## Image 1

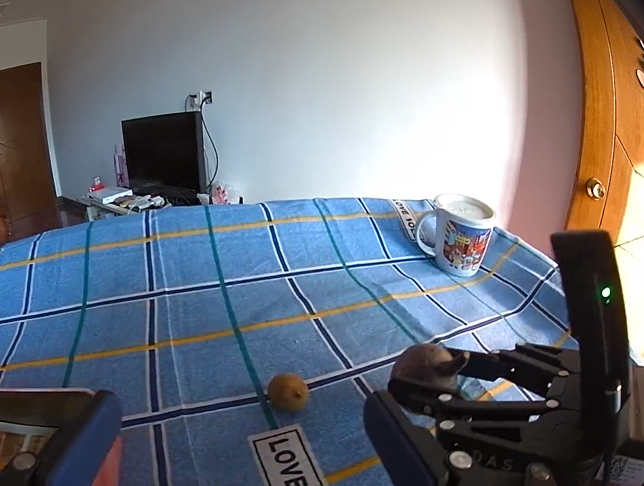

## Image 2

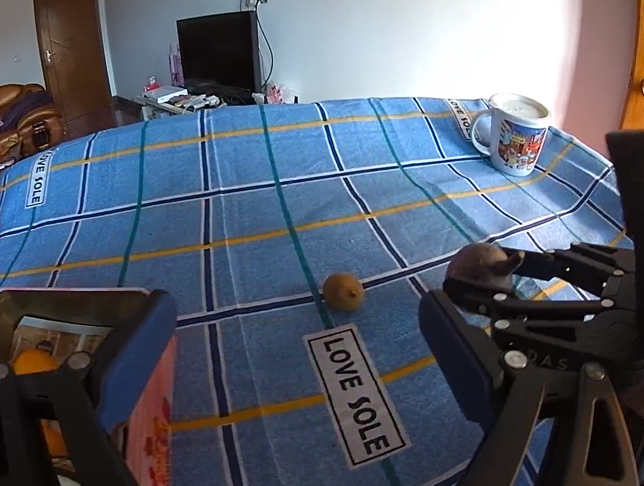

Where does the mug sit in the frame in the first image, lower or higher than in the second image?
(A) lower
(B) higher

A

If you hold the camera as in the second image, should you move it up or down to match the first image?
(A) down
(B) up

B

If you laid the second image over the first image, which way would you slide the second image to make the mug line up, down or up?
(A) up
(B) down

B

